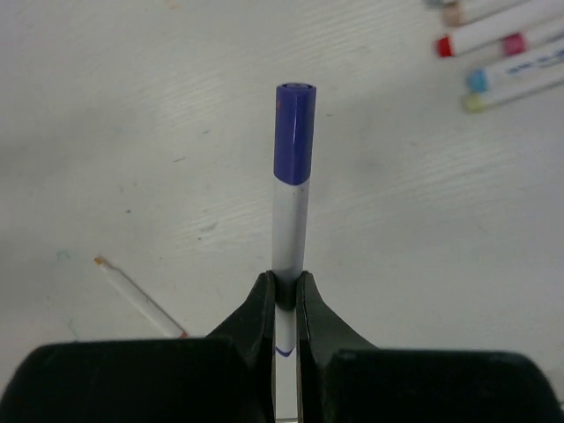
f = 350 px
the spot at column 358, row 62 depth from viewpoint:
8 in
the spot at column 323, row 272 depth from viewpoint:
11 in
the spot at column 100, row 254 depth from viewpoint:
13 in
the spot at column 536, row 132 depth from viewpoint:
8 in
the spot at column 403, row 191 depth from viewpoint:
9 in
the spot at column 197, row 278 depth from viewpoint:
12 in
